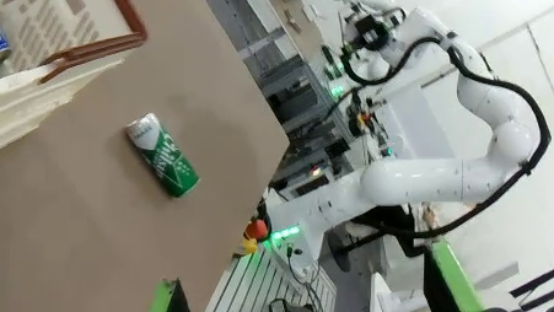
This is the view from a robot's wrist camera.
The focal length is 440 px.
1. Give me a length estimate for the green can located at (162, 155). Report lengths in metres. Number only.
0.135
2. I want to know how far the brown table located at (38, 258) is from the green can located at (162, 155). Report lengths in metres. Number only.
0.269
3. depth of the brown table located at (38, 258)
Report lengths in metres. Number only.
0.417
